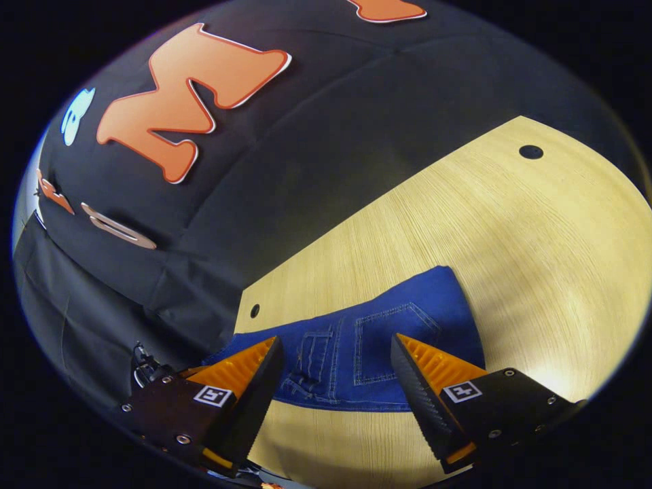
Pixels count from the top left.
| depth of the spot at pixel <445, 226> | 12.7 in |
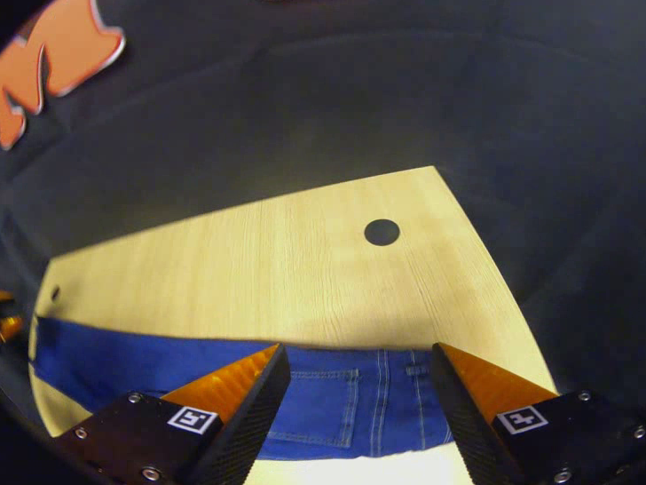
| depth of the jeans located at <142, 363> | 11.6 in |
